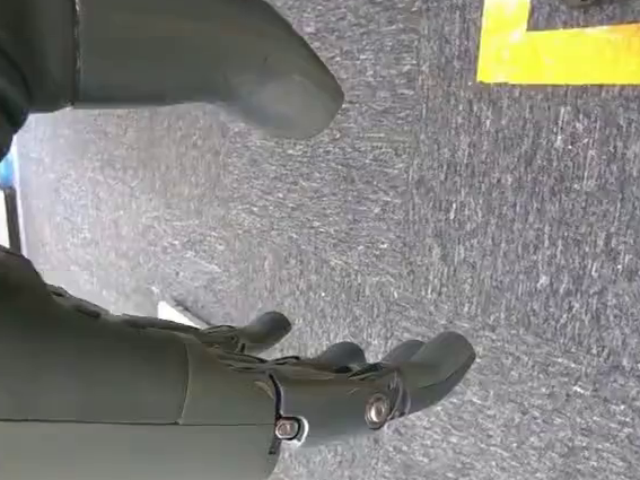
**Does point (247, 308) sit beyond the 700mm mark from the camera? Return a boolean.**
True

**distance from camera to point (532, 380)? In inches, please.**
24.6in.

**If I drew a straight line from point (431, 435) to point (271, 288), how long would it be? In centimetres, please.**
44.5cm.

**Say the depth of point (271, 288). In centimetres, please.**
104.4cm.

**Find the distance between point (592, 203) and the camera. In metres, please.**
0.535m.

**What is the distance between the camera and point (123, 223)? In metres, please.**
1.570m.

